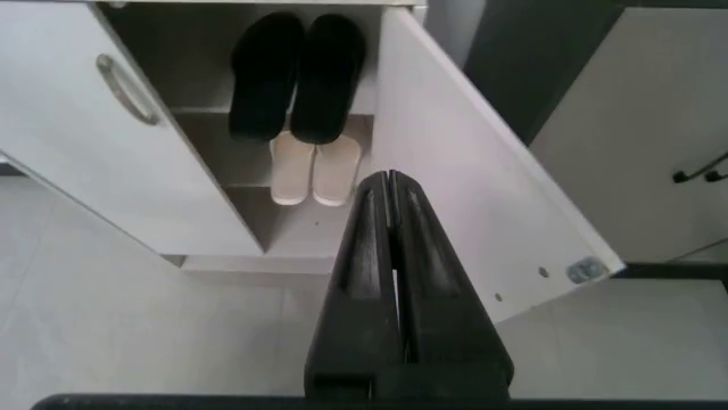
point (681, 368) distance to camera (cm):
100.4
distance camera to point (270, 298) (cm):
106.7
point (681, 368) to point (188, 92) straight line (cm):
135.6
